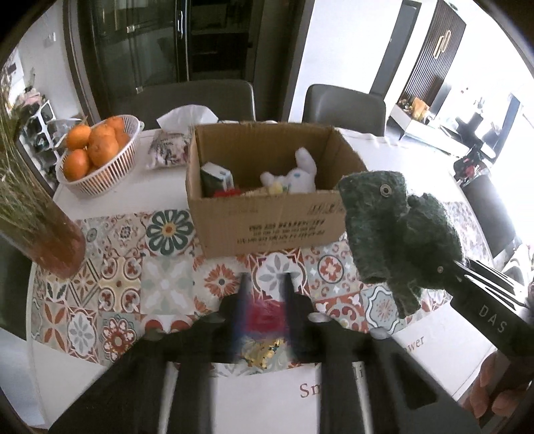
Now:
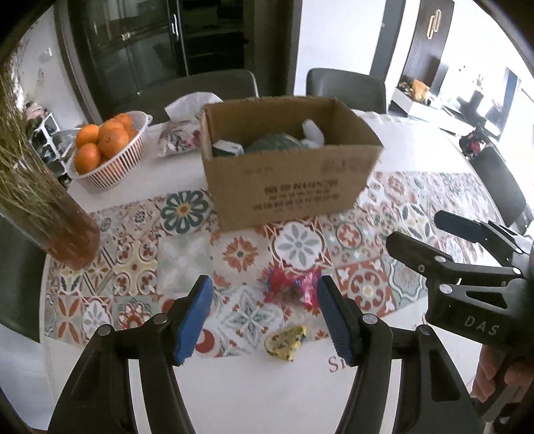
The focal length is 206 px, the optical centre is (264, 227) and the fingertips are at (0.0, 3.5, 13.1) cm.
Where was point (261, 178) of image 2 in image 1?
[246, 218]
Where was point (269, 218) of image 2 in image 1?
[253, 249]
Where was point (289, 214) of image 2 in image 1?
[273, 246]
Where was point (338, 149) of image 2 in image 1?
[328, 193]
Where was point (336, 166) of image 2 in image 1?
[324, 209]
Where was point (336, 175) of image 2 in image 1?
[323, 216]
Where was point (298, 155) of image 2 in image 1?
[285, 200]
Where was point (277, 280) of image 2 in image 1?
[256, 311]
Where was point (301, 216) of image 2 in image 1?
[285, 247]
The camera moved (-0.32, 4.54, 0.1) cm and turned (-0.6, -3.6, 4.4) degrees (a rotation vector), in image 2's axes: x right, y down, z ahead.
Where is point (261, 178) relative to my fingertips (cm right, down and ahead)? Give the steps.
Match in image 1: (246, 218)
Lens distortion: small
Without the rotation = (246, 218) rotated by (0.6, 3.6, -4.4) degrees = (258, 217)
Parallax in y = 217 - 178 = 39 px
Pixels from centre = 217 - 227 = -10 px
Depth = (focal length * move down - pixels from centre * move ahead) / parallax = (206 * 4.54 - (-10) * 0.1) / 39 = (935.24 - (-1)) / 39 = 936.24 / 39 = 24.0 cm
Right of the camera = (x - centre x) * depth / focal length = (261 - 264) * 24.0 / 206 = -0.3 cm
Down from the camera = (y - centre y) * depth / focal length = (178 - 227) * 24.0 / 206 = -5.7 cm
From the fingertips = (right, down, depth) - fingertips = (-0.3, -5.7, 24.0) - (0.0, 3.5, 13.1) = (-0.3, -9.2, 10.9) cm
Would the fingertips close on that exact spot? no
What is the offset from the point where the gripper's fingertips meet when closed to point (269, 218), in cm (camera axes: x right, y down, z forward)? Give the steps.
Match in image 1: (253, 249)
Lens distortion: small
Without the rotation = (253, 249) rotated by (0.6, 3.6, -4.4) degrees = (268, 247)
Parallax in y = 247 - 218 = 29 px
Pixels from centre = 247 - 227 = 20 px
Depth = (focal length * move down - pixels from centre * move ahead) / parallax = (206 * 4.54 - 20 * 0.1) / 29 = (935.24 - 2) / 29 = 933.24 / 29 = 32.2 cm
Right of the camera = (x - centre x) * depth / focal length = (269 - 264) * 32.2 / 206 = 0.8 cm
Down from the camera = (y - centre y) * depth / focal length = (218 - 227) * 32.2 / 206 = -1.4 cm
From the fingertips = (right, down, depth) - fingertips = (0.8, -1.4, 32.2) - (0.0, 3.5, 13.1) = (0.8, -4.9, 19.1) cm
Would the fingertips close on that exact spot? no
